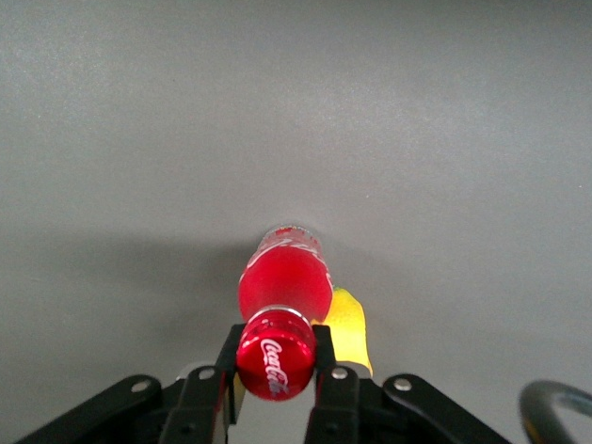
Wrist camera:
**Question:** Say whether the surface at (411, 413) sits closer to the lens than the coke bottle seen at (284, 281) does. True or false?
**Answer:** True.

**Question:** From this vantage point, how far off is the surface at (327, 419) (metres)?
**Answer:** Approx. 0.080 metres.

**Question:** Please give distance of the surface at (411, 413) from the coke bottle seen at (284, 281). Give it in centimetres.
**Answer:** Approx. 8.2 centimetres.

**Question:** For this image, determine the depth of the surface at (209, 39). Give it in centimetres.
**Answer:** Approx. 27.4 centimetres.

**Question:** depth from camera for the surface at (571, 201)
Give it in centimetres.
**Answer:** Approx. 29.2 centimetres.

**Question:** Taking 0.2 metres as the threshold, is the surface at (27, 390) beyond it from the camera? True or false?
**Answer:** True.

